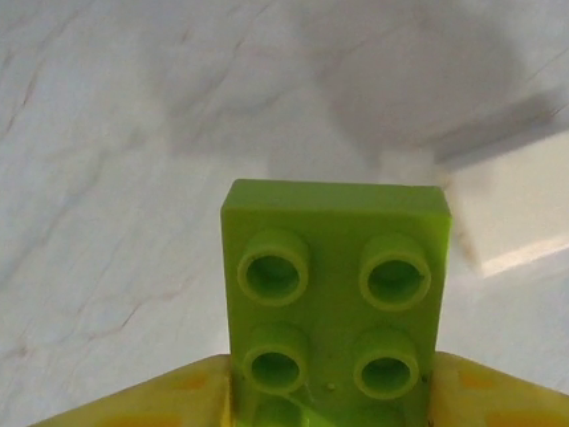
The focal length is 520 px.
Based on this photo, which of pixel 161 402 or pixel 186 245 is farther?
pixel 186 245

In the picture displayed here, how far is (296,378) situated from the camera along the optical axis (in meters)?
0.076

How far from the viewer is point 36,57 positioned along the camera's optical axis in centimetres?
14.8

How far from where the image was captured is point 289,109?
0.148 m

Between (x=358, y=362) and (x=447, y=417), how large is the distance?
14 millimetres

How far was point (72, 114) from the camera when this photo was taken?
152 mm

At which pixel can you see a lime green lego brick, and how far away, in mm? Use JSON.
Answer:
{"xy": [336, 293], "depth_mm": 73}

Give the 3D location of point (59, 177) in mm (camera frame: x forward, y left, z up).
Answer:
(156, 65, 11)

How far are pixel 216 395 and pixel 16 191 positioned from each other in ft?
0.367

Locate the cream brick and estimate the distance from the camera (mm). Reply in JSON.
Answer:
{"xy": [531, 199], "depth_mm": 135}

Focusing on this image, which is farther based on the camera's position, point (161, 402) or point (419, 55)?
point (419, 55)

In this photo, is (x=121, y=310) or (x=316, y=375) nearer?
(x=316, y=375)

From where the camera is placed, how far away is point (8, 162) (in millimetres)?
156

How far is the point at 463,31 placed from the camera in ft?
0.458

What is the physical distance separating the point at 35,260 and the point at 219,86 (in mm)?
77

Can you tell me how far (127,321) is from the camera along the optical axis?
16.6 cm

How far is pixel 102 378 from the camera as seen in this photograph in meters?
0.172

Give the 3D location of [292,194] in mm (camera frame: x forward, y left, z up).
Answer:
(73, -1, 3)
